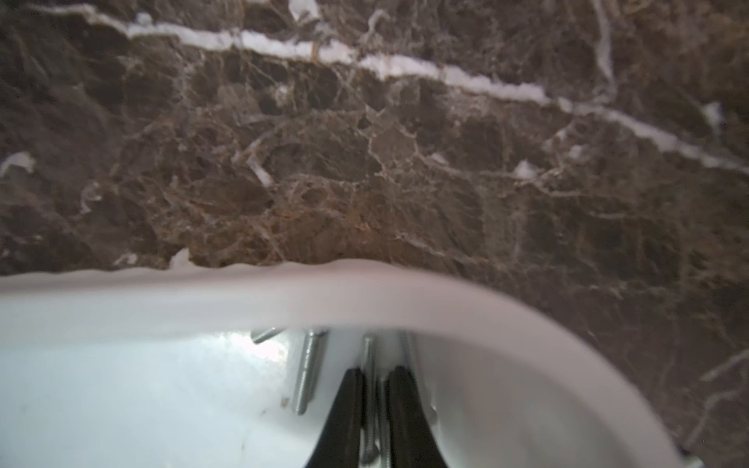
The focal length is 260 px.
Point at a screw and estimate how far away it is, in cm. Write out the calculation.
Pixel: (308, 364)
Opposite edges: (297, 413), (317, 329)
Size in the image = √((317 - 297)² + (413 - 329)²) = 86 px
True size ≈ 3.1 cm
Distance = focal length × true size / size in the image = 260 × 3.1 / 86 = 9.4 cm
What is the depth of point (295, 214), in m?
0.093
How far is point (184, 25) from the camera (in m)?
0.087
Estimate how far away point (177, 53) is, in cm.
8.7
